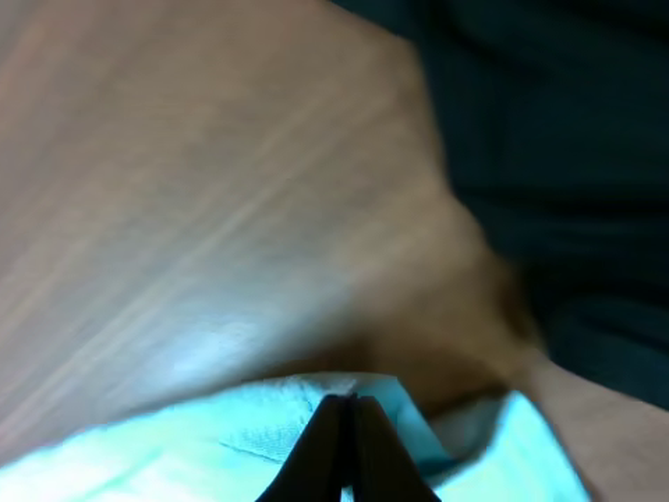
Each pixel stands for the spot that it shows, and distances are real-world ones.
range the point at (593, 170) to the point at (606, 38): 4.8 centimeters
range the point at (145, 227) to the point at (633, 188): 26.3 centimeters
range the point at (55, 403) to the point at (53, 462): 4.2 centimeters
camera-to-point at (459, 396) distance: 20.4 centimeters
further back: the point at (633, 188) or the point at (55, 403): the point at (55, 403)
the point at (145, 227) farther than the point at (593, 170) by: 11.8 centimeters
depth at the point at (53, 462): 33.4 centimeters
